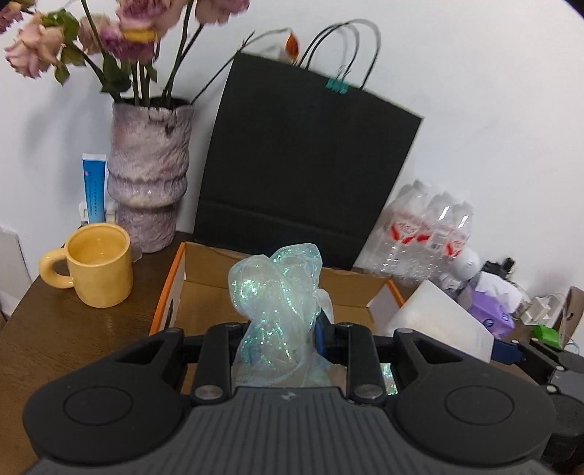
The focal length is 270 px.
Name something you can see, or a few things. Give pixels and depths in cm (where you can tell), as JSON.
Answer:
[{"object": "open cardboard box", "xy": [204, 292], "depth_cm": 38.6}, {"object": "blue tube", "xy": [95, 189], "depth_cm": 35.8}, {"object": "dark wooden counter", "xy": [54, 329]}, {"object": "yellow mug", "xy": [96, 265], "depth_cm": 26.4}]

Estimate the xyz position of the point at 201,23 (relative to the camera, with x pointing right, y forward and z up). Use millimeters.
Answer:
(-92, 205, 233)

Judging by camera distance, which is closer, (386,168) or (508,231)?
(386,168)

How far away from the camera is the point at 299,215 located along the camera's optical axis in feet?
1.238

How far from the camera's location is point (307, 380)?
0.373ft

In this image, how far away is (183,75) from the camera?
353 mm

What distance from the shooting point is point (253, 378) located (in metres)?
0.113

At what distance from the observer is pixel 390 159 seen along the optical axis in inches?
13.29

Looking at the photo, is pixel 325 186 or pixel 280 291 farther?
pixel 325 186

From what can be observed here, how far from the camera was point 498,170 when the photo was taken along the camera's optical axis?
47.0 cm

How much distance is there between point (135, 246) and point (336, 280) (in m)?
0.332

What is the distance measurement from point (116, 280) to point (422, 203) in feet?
1.709

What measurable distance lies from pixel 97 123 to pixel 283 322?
512 mm

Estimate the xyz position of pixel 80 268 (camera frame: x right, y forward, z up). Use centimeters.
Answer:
(-25.1, 25.6, -2.7)

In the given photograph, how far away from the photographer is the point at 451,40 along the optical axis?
0.321 m

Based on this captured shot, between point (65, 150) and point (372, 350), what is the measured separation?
62.2 cm

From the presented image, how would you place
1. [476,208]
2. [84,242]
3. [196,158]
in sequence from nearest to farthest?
[84,242]
[196,158]
[476,208]

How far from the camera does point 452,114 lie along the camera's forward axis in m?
0.406
